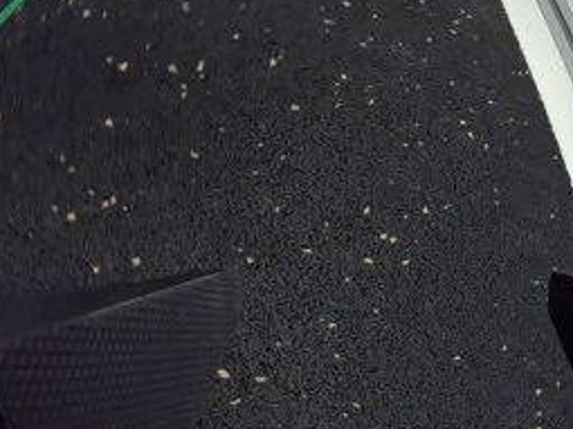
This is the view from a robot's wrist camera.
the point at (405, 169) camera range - 33.4 cm
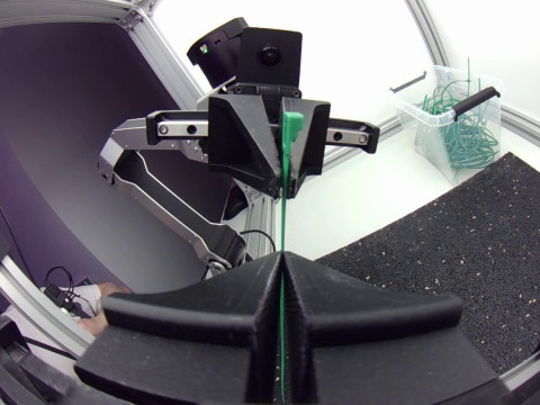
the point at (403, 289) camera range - 33.6 cm
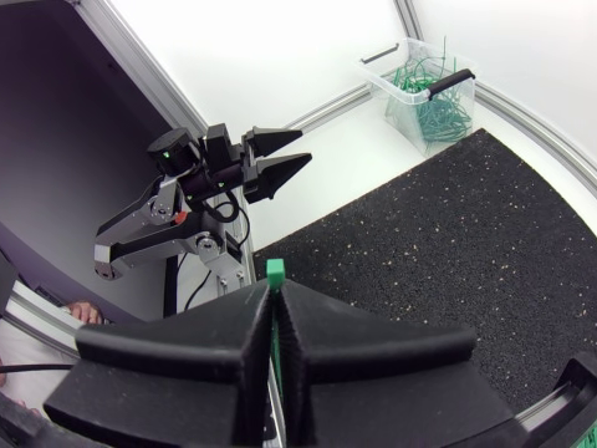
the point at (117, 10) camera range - 44.8 cm
